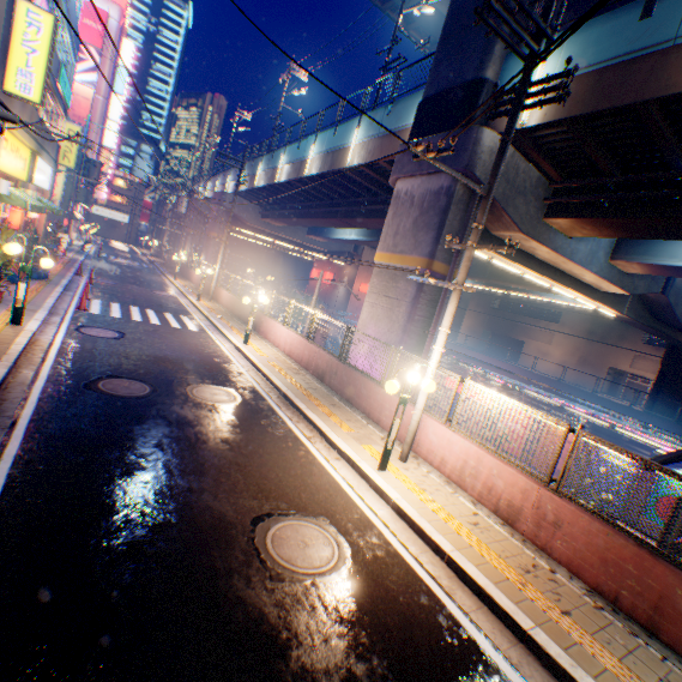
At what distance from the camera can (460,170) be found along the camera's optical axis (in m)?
11.9

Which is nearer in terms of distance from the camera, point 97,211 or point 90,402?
point 90,402

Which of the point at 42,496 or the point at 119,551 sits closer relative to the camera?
the point at 119,551

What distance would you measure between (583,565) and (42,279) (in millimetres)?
21524

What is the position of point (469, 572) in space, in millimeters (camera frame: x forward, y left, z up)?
(5523, -1869, -3355)

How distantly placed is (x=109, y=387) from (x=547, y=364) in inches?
2105

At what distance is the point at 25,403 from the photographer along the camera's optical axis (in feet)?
23.6

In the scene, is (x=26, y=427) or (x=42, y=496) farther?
(x=26, y=427)

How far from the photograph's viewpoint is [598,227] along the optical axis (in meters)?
12.9

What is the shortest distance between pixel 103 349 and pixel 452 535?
1050 cm

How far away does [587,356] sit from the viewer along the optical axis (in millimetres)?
46778

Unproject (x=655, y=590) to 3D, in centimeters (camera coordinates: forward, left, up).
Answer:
(524, -438, -347)

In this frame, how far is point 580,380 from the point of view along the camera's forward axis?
47.1m

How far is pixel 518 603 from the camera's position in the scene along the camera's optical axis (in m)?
5.16

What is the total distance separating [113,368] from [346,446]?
6395mm

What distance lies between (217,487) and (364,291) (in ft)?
143

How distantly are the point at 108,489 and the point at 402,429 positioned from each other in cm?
654

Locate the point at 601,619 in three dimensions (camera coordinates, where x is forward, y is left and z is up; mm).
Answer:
(5299, -3658, -3902)

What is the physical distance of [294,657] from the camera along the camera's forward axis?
3.83 m

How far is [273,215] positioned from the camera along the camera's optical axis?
1473 inches

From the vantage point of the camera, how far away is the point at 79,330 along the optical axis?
1251 centimetres

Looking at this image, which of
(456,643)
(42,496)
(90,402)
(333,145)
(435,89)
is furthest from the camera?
(333,145)

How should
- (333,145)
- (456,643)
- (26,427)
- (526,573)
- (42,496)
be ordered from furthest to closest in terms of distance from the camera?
(333,145), (26,427), (526,573), (42,496), (456,643)
